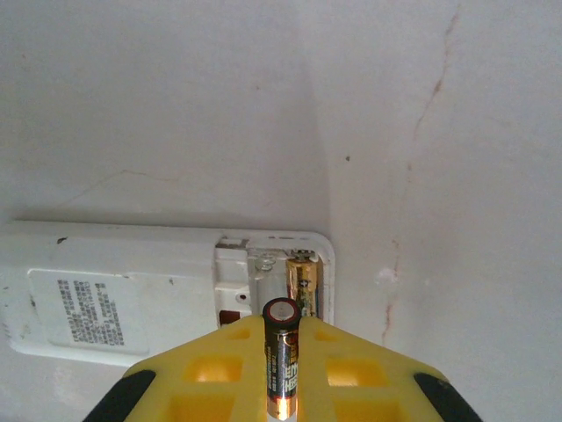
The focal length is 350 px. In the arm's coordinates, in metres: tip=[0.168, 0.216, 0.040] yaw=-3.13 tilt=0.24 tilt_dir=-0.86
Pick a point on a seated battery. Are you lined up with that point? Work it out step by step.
Seated battery: at (303, 286)
Where the gripper would land: (284, 334)
Offset right in the image ≈ 0.003 m
Offset up in the image ≈ 0.006 m
Image right, in the arm's axes = (cos(yaw), sin(yaw)) = (cos(-3.13), sin(-3.13)) = (-1.000, -0.012)
Image up, in the arm's axes = (-sin(yaw), cos(yaw)) = (0.012, -1.000)
Move = offset right * image right + offset up * image up = 0.003 * (-1.000, -0.012) + 0.006 * (0.012, -1.000) = (-0.003, -0.006) m
New position = tip + move = (0.168, 0.216) + (-0.003, -0.006) = (0.165, 0.210) m
Length of the move = sqrt((-0.003)^2 + (-0.006)^2) = 0.007 m
Lined up (within 0.02 m)? 0.007 < 0.02, so yes
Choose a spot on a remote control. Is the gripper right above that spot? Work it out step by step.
Remote control: at (132, 290)
Where the gripper would land: (284, 334)
Offset right in the image ≈ -0.052 m
Offset up in the image ≈ 0.003 m
Image right, in the arm's axes = (cos(yaw), sin(yaw)) = (cos(-3.13), sin(-3.13)) = (-1.000, -0.012)
Image up, in the arm's axes = (-sin(yaw), cos(yaw)) = (0.012, -1.000)
Move = offset right * image right + offset up * image up = -0.052 * (-1.000, -0.012) + 0.003 * (0.012, -1.000) = (0.052, -0.002) m
New position = tip + move = (0.168, 0.216) + (0.052, -0.002) = (0.220, 0.214) m
Length of the move = sqrt(0.052^2 + (-0.002)^2) = 0.052 m
Lined up (within 0.02 m)? 0.052 >= 0.02, so no
